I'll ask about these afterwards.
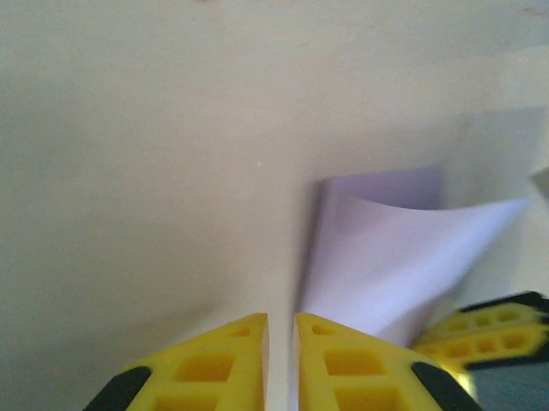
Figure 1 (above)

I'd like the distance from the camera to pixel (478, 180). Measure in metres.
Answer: Around 0.194 meters.
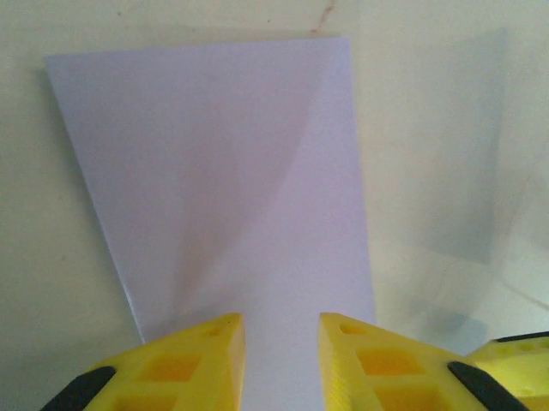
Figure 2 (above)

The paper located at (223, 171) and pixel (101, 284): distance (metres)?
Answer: Around 0.043 meters.
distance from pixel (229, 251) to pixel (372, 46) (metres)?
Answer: Around 0.099 meters.
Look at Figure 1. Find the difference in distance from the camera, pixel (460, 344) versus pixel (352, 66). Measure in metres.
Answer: Around 0.045 meters.
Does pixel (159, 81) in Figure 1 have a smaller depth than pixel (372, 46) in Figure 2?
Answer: Yes.
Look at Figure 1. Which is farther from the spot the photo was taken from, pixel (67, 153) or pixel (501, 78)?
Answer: Pixel (501, 78).
